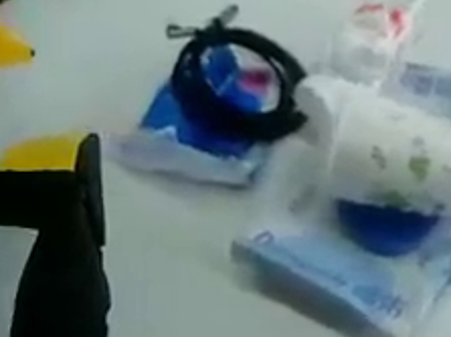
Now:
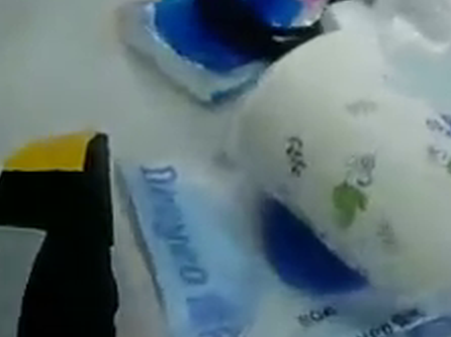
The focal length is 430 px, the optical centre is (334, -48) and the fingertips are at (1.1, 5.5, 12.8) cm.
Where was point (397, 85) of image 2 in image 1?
[401, 105]
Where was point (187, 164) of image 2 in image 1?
[272, 223]
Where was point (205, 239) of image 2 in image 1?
[323, 258]
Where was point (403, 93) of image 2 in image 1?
[407, 107]
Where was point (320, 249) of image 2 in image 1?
[401, 216]
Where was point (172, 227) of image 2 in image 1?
[300, 262]
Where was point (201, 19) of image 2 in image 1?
[205, 127]
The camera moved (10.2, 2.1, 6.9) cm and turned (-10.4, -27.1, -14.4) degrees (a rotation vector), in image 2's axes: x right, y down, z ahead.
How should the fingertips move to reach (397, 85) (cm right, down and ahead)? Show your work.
Same point in image 1: (401, 105)
Lens distortion: small
Without the rotation = (401, 105) rotated by (10.4, 27.1, 14.4) degrees = (592, 82)
Shift in x = 592 - 397 = 195 px
Pixels from centre = 592 - 334 = 258 px
Depth = (focal length · move right - pixels from centre · move ahead) / shift = (430 · 10.2 - 258 · 6.9) / 195 = (4386 - 1780.2) / 195 = 2605.8 / 195 = 13.4 cm
Right of the camera ≈ 2.0 cm
Down from the camera ≈ 4.3 cm
Offset = (right, down, depth) - fingertips = (2.0, 4.3, 13.4) - (1.1, 5.5, 12.8) = (0.9, -1.2, 0.6) cm
Between the fingers? maybe
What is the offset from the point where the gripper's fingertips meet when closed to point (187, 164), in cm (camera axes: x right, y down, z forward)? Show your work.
Same point in image 1: (272, 223)
Lens distortion: noticeable, but triangulation still works here
Without the rotation = (272, 223) rotated by (10.4, 27.1, 14.4) degrees = (423, 129)
Shift in x = 423 - 187 = 236 px
Pixels from centre = 423 - 334 = 89 px
Depth = (focal length · move right - pixels from centre · move ahead) / shift = (430 · 10.2 - 89 · 6.9) / 236 = (4386 - 614.1) / 236 = 3771.9 / 236 = 16.0 cm
Right of the camera ≈ -6.3 cm
Down from the camera ≈ 9.1 cm
Offset = (right, down, depth) - fingertips = (-6.3, 9.1, 16.0) - (1.1, 5.5, 12.8) = (-7.4, 3.6, 3.2) cm
Between the fingers? no
